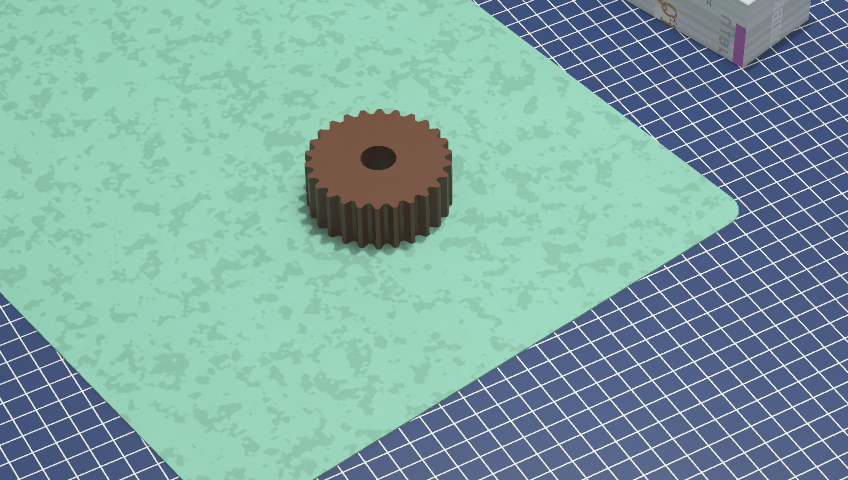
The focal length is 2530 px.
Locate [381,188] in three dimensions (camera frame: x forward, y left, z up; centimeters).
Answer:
(103.2, 1.7, 2.1)

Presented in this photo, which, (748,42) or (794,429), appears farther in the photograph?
(748,42)

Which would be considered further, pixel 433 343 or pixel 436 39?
pixel 436 39

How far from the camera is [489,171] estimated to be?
1.072m

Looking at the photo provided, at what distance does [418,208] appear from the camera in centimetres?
103.5

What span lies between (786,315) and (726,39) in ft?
0.520

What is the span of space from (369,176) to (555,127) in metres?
0.098

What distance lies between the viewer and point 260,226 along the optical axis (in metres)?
1.050

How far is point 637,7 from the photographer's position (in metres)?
1.150

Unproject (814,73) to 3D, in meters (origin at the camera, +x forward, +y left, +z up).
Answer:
(1.116, -0.172, 0.073)

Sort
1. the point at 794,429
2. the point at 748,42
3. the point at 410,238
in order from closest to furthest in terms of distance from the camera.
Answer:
the point at 794,429 < the point at 410,238 < the point at 748,42

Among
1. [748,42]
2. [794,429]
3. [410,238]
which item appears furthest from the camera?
[748,42]

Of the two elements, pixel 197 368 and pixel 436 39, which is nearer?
pixel 197 368

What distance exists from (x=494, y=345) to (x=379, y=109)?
0.415ft

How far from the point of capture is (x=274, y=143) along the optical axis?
1.087 m

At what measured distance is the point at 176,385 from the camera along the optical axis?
98.7 centimetres

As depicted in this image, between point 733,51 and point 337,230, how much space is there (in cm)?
20.3

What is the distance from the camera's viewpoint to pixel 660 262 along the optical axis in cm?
103.2

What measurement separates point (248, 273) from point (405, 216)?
2.68 inches

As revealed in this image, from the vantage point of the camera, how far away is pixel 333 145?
105.1 centimetres

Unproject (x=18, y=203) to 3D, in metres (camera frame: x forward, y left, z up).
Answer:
(1.062, 0.170, 0.015)

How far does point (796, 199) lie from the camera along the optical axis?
41.67 inches

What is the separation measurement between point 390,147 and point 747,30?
0.565 ft
